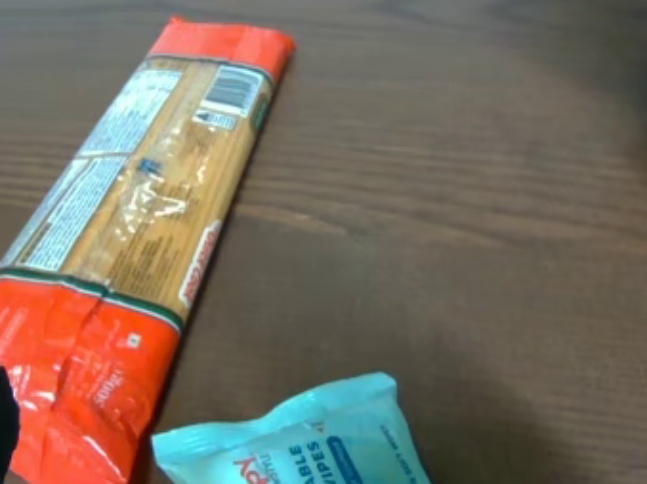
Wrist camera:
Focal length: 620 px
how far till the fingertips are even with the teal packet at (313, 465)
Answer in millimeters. 54mm
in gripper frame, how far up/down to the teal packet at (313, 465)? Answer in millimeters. down 80mm
